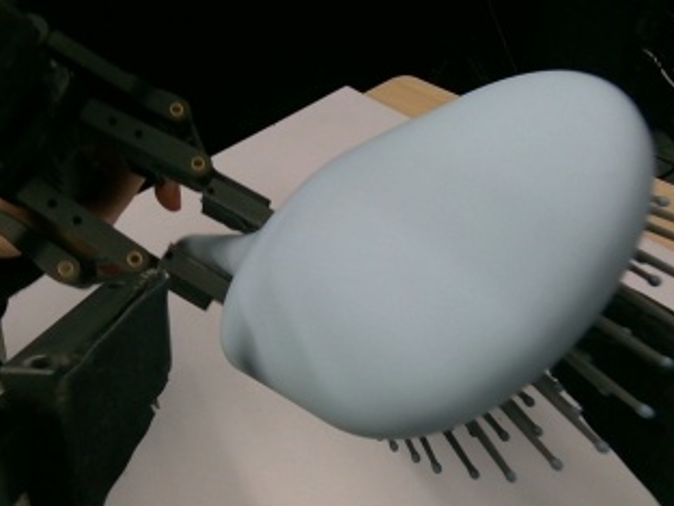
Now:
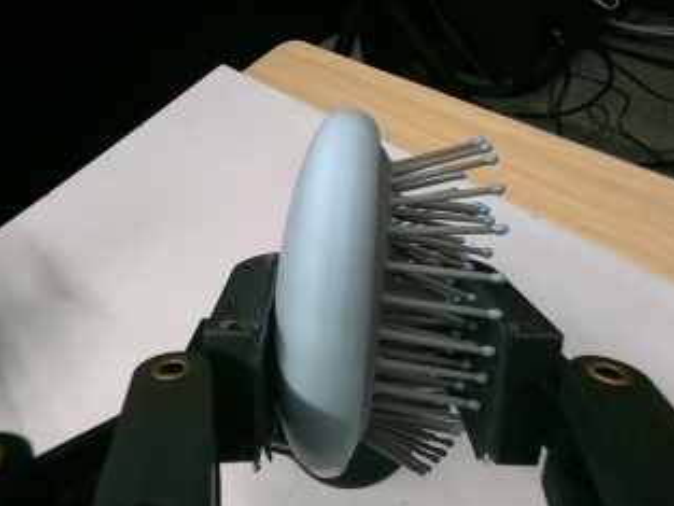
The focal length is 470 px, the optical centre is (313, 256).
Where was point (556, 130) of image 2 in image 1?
hidden
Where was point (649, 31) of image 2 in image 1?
out of view
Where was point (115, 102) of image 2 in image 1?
[221, 115]
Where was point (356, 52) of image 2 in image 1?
hidden
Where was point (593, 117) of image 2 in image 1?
hidden
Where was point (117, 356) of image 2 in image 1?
hidden
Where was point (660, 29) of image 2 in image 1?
out of view
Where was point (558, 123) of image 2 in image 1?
hidden
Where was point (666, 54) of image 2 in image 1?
out of view
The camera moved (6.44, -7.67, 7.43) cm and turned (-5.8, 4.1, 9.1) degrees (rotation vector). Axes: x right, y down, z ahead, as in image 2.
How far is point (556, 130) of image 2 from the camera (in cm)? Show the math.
Same point in image 1: hidden, so can't triangulate
Depth by eye ≈ 126.8 cm
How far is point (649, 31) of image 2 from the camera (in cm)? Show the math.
Same point in image 1: out of view, so can't triangulate
Depth by eye ≈ 136.7 cm
